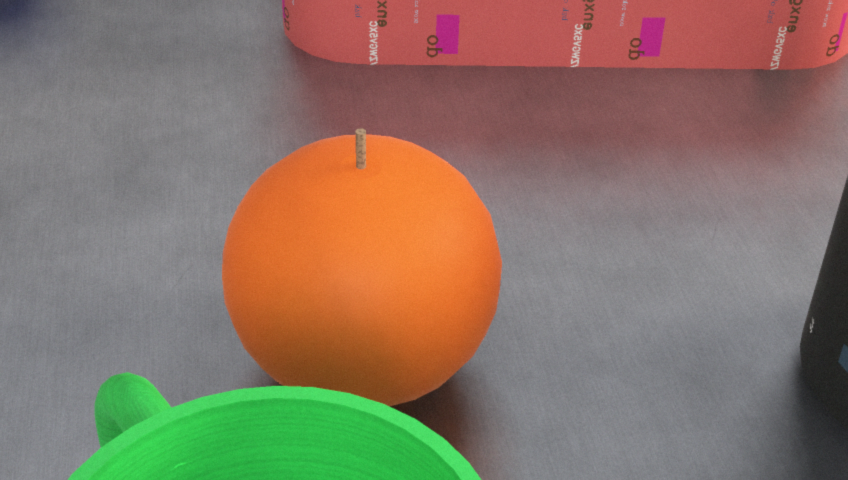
(1) Checking: how far is point (255, 373) from my camera right now, in centimetres? Answer in JSON.
Solution: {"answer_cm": 33.9}
(2) In terms of depth, which comes first from the camera: point (381, 5) or point (368, 137)? Answer in JSON.
Solution: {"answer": "point (368, 137)"}
(3) Need depth of point (261, 379) from the camera. Answer in centimetres. Answer in JSON.
Solution: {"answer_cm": 33.7}
(4) What depth would a depth sensor at the camera report for point (847, 22), in centimetres? Answer in JSON.
Solution: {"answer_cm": 46.5}
(5) how far between point (368, 137) and point (255, 373)
Answer in centimetres. Answer in JSON.
Solution: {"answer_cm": 7.3}
(6) Please give distance of point (381, 5) from point (153, 464). Answer in centimetres. Answer in JSON.
Solution: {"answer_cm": 26.4}
(7) Could you estimate how far point (153, 464) is from the camera, in centimetres? Answer in JSON.
Solution: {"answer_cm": 21.9}
(8) How distant is point (847, 22) from point (331, 28), in centimetres? Answer in JSON.
Solution: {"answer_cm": 19.2}
